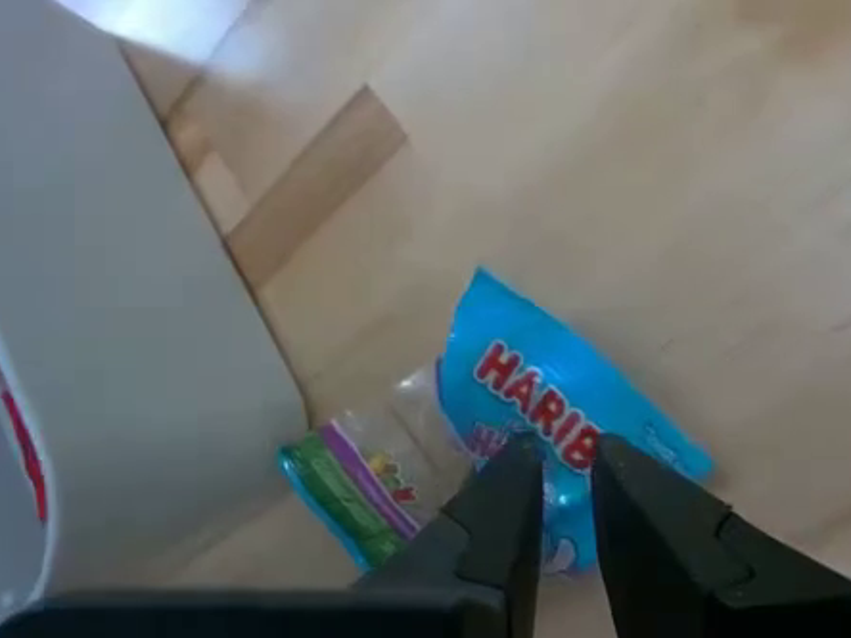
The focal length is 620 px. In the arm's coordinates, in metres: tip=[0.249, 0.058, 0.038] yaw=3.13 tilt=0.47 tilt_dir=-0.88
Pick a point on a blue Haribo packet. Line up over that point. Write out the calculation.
Blue Haribo packet: pixel (560, 391)
Spot straight below the gripper: (611, 427)
Offset right in the image ≈ -0.009 m
Offset up in the image ≈ 0.010 m
Image right, in the arm's axes = (cos(yaw), sin(yaw)) = (cos(3.13), sin(3.13)) = (-1.000, 0.012)
Image up, in the arm's axes = (-sin(yaw), cos(yaw)) = (-0.012, -1.000)
Move = offset right × image right + offset up × image up = -0.009 × (-1.000, 0.012) + 0.010 × (-0.012, -1.000) = (0.009, -0.010) m
New position = tip + move = (0.249, 0.058) + (0.009, -0.010) = (0.258, 0.048) m
Distance to move = √(0.009² + (-0.010)²) = 0.013 m
Lined up to begin with (within 0.02 m)? 0.013 < 0.02, so yes
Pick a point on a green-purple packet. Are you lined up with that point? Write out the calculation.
Green-purple packet: pixel (347, 478)
Spot straight below the gripper: (611, 427)
Offset right in the image ≈ -0.066 m
Offset up in the image ≈ -0.014 m
Image right, in the arm's axes = (cos(yaw), sin(yaw)) = (cos(3.13), sin(3.13)) = (-1.000, 0.012)
Image up, in the arm's axes = (-sin(yaw), cos(yaw)) = (-0.012, -1.000)
Move = offset right × image right + offset up × image up = -0.066 × (-1.000, 0.012) + (-0.014) × (-0.012, -1.000) = (0.066, 0.013) m
New position = tip + move = (0.249, 0.058) + (0.066, 0.013) = (0.315, 0.071) m
Distance to move = √(0.066² + 0.013²) = 0.067 m
Lined up (within 0.02 m)? 0.067 ≥ 0.02, so no
